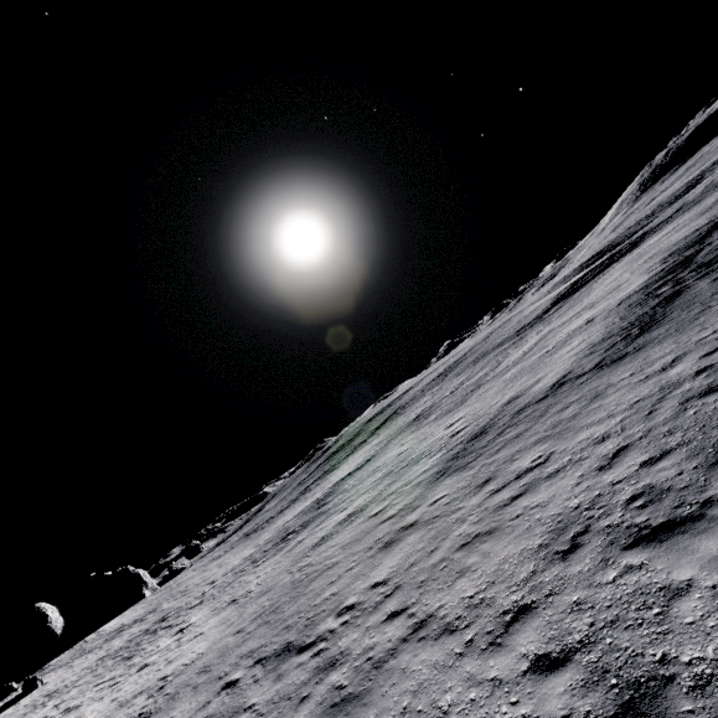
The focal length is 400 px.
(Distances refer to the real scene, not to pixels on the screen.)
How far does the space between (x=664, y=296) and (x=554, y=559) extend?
46.3ft

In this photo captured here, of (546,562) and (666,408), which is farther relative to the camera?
(666,408)

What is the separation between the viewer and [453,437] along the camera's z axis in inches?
799

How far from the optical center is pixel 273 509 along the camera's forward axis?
2453 inches

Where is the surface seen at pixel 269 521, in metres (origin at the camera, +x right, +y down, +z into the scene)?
(-11.73, 21.46, 51.38)

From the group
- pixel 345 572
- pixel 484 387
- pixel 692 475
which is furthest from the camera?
pixel 484 387

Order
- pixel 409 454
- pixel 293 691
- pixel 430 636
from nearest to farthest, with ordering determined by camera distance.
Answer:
1. pixel 430 636
2. pixel 293 691
3. pixel 409 454

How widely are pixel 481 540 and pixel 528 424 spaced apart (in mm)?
6109

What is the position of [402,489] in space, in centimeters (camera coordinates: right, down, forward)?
(196, 595, 1794)

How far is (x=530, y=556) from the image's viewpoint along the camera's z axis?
23.1 ft

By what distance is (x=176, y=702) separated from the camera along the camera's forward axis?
11.7m

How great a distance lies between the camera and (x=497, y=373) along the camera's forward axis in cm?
2779

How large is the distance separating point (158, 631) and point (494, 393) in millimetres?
27892

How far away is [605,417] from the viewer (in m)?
10.1

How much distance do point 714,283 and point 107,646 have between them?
51814 millimetres

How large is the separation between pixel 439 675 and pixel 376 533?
28.8 feet

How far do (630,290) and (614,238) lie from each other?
65991 mm

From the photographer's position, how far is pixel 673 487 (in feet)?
20.2

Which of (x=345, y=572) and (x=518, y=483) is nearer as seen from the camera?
(x=518, y=483)

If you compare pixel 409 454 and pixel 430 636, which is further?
pixel 409 454

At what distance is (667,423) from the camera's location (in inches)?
310

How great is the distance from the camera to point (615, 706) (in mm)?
3923

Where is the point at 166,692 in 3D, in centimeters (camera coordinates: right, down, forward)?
(-658, 1146, 1320)
